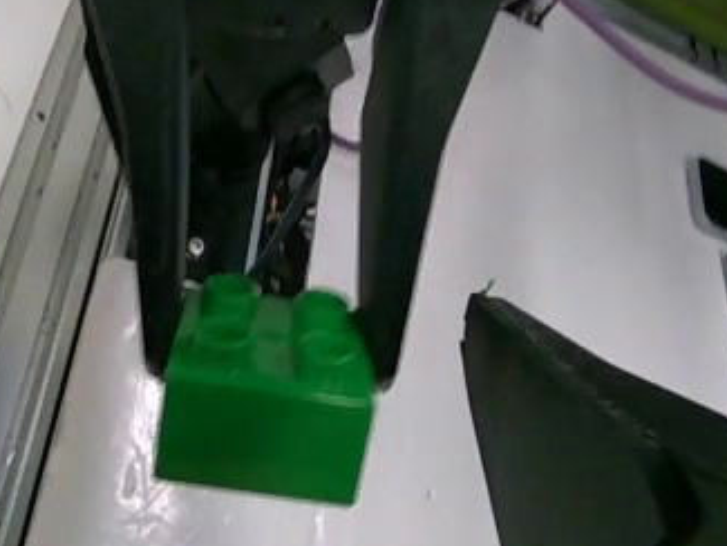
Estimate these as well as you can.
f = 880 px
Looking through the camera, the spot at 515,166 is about 69.4 centimeters away.
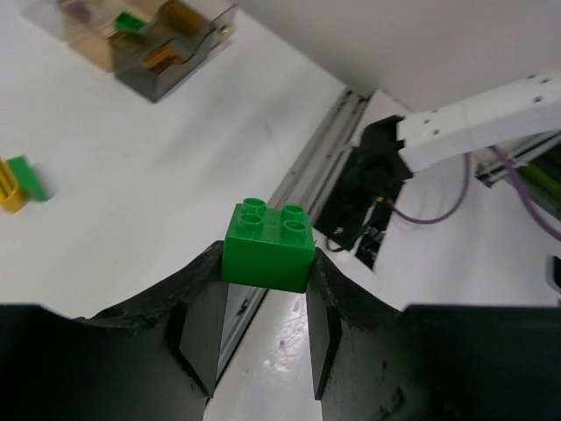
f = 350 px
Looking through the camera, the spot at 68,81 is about 48.2 centimeters away.
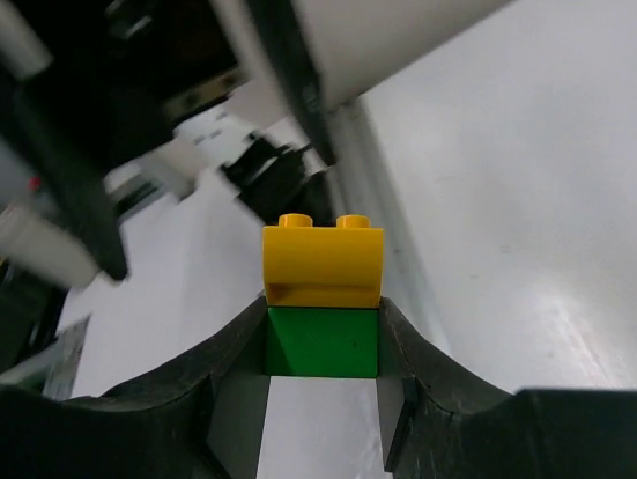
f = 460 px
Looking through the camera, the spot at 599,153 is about 43.2 centimeters away.
